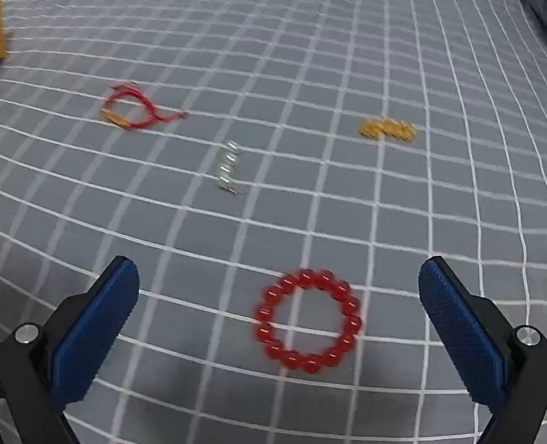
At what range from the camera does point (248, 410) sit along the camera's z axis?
8.09 inches

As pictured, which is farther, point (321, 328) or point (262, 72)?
point (262, 72)

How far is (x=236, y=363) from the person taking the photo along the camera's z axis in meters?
0.221

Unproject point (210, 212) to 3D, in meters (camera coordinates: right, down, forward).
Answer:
(-0.049, -0.007, 0.271)

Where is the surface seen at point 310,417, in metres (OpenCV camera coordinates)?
(0.023, 0.131, 0.205)

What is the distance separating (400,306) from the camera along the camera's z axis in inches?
9.51

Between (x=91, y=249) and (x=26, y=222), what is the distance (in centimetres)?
7.7

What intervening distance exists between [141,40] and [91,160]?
0.702ft

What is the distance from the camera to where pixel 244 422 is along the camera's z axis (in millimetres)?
201

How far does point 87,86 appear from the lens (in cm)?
34.4

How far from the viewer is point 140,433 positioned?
7.44 inches

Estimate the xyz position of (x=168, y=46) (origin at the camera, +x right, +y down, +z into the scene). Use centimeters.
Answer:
(-13.8, -22.0, 39.1)

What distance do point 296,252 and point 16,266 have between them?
0.235 m

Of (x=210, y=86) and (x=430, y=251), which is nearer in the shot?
(x=430, y=251)

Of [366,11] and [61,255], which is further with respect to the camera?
[366,11]

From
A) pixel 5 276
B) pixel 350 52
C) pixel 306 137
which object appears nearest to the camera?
pixel 5 276

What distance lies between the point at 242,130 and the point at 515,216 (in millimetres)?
277

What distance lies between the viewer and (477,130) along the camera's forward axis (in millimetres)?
337

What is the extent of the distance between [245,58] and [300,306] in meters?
0.294

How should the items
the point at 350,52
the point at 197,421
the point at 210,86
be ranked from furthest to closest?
the point at 350,52
the point at 210,86
the point at 197,421

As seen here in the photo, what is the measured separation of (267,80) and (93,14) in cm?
34.7

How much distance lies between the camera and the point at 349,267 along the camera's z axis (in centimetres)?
25.5

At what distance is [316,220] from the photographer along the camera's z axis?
0.897 ft
